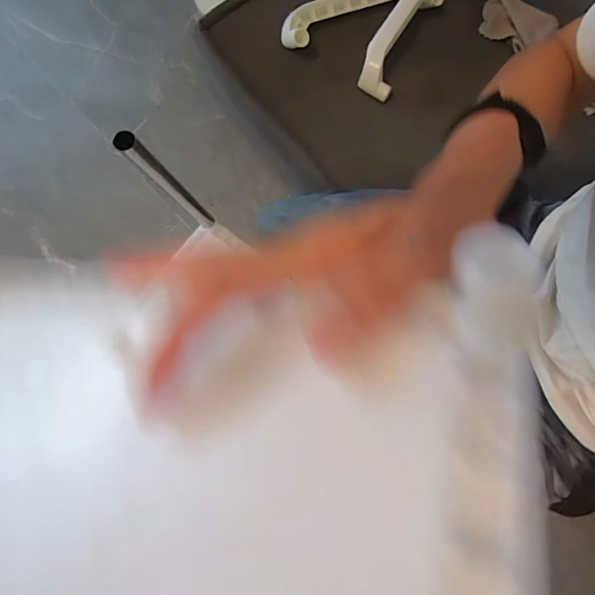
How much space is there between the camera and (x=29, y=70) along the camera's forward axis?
1.179 meters

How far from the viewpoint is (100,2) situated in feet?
3.677

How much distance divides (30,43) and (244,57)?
0.825 m

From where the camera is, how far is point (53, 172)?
1.106m

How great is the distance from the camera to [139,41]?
3.641 feet

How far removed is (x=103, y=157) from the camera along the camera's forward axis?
1105 millimetres

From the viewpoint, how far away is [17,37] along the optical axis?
3.741 feet

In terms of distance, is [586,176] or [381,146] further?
[381,146]

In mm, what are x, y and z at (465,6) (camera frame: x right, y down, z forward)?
(313, -539, 698)

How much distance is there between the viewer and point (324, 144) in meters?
0.675

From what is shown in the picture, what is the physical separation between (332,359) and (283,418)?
0.091 ft

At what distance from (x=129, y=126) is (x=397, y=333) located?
1.137m

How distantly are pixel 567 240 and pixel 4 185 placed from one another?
1213mm

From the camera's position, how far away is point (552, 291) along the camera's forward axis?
437 mm

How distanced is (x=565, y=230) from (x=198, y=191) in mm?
811

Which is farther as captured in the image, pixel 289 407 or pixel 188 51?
pixel 188 51

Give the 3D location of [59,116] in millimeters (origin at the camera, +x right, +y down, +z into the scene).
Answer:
(-572, -447, 1080)

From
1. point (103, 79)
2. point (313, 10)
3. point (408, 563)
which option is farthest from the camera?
point (103, 79)

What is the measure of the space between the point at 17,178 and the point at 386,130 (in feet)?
3.026

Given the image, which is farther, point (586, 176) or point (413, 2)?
point (413, 2)

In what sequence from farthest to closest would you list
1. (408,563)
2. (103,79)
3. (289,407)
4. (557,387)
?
(103,79) > (557,387) > (289,407) > (408,563)

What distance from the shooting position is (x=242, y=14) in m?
0.657

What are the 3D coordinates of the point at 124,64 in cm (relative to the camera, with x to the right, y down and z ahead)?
(-44.9, -61.8, 112.5)
